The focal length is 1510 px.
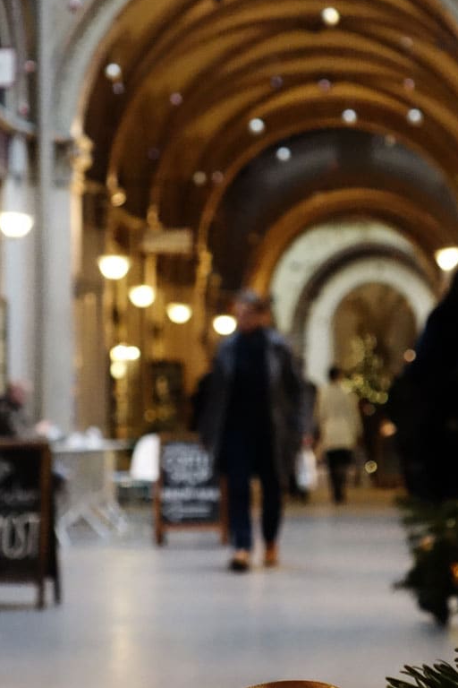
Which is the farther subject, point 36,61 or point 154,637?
point 36,61

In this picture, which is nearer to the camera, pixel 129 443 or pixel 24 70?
pixel 24 70

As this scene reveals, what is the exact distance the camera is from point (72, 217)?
61.2 ft

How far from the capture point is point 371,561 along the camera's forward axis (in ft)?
34.9

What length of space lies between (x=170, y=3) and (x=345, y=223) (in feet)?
68.3

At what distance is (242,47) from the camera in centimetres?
2701

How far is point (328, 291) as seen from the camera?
45.4m

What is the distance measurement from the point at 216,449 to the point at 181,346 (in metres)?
18.3

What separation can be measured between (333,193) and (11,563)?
30.7 m

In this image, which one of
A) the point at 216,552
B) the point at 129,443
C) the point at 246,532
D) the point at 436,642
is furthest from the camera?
the point at 129,443

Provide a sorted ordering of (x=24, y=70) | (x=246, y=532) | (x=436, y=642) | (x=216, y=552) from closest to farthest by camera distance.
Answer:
(x=436, y=642) → (x=246, y=532) → (x=216, y=552) → (x=24, y=70)

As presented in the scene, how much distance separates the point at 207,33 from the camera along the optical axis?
2506cm

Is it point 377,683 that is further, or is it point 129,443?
point 129,443

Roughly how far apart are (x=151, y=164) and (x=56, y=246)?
8033 mm

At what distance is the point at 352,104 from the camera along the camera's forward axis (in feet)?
106

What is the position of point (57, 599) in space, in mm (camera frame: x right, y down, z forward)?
(-907, 1352, 8031)

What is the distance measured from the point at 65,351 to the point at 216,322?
41.0ft

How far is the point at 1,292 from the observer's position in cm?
1762

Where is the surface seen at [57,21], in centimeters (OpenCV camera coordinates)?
(-210, -395, 1856)

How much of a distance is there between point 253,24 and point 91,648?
69.6ft

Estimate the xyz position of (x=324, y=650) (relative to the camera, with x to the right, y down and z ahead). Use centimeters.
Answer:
(37, 117, 582)

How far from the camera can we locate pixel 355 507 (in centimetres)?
1886

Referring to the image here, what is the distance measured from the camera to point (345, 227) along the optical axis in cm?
4284
